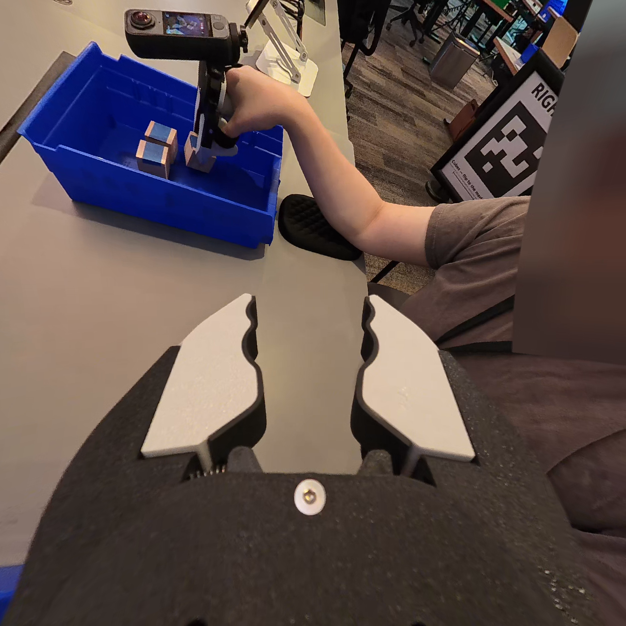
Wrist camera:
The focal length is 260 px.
- sensor-to-point <285, 25> distance: 78.1 centimetres
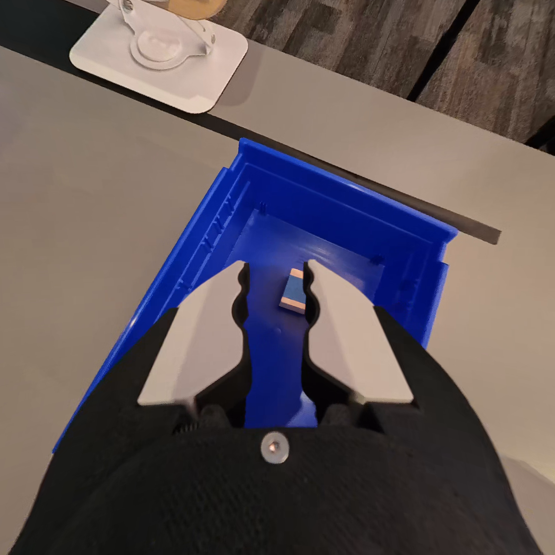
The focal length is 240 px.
- sensor-to-point <19, 338> distance: 27.2 centimetres
